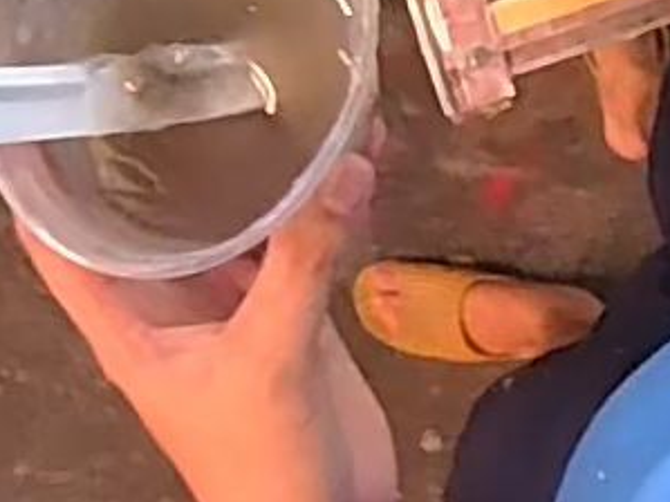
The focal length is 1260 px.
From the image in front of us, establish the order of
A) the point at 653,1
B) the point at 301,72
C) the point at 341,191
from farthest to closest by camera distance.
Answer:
the point at 653,1 → the point at 301,72 → the point at 341,191

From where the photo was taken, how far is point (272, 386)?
346 millimetres

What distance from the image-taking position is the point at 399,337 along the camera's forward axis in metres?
1.320

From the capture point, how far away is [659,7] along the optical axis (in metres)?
0.639

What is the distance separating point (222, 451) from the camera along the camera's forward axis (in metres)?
0.362

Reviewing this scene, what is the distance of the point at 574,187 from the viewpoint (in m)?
1.339

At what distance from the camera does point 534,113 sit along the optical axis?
1325 millimetres

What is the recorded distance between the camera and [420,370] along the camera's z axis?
139.2 cm

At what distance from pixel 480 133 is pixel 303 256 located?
3.278 feet

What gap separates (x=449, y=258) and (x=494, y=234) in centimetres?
5.6

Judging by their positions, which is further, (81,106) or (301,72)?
(301,72)

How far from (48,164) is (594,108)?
102.5 cm

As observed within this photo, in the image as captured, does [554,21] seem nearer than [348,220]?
No

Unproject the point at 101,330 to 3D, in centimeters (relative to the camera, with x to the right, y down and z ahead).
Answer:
(-6.8, 2.3, 36.8)

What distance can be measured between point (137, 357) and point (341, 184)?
3.13 inches

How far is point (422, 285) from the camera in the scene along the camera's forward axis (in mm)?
1320

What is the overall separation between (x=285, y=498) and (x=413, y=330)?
968mm

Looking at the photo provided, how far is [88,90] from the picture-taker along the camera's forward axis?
35.3 centimetres

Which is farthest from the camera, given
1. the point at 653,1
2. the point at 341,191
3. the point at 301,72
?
the point at 653,1

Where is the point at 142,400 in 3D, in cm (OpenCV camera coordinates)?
(-5.7, 4.4, 37.1)

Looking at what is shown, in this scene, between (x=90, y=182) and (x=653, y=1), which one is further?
(x=653, y=1)

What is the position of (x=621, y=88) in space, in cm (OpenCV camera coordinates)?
(28.2, -16.0, 123.0)

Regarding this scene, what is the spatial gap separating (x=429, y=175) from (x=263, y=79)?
3.120ft
